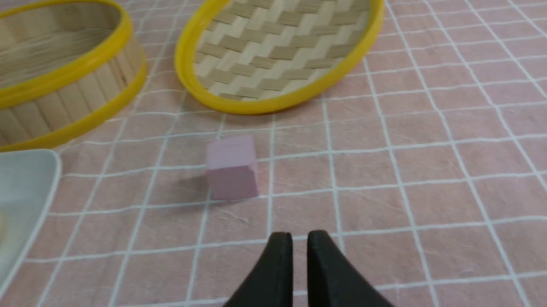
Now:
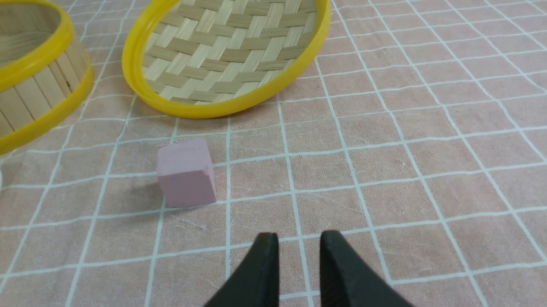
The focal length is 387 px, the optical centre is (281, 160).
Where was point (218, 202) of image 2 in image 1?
[260, 196]
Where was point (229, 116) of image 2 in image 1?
[274, 112]
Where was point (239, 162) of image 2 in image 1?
[282, 158]
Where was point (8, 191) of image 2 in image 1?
[65, 179]
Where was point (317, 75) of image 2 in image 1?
[364, 72]
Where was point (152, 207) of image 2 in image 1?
[198, 199]
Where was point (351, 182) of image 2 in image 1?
[394, 181]
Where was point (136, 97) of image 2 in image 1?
[187, 92]
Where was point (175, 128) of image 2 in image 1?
[222, 123]
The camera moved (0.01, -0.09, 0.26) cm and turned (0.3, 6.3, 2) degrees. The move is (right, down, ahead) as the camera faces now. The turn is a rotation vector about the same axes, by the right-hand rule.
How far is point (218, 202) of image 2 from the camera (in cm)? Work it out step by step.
Match in image 1: (260, 196)
Lens distortion: small
With the camera's turn undone = (260, 196) rotated by (-0.3, -6.3, -2) degrees = (218, 200)
Disparity in y = 200 - 202 = -2 px, too small to triangulate
Estimated depth ≈ 28.7 cm
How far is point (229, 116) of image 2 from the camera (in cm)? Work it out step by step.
Match in image 1: (274, 112)
Lens distortion: small
With the camera's turn undone = (274, 112) rotated by (-0.3, -6.3, -2) degrees = (230, 115)
Disparity in x = 230 - 229 = 1 px, too small to triangulate
Estimated depth ≈ 36.3 cm
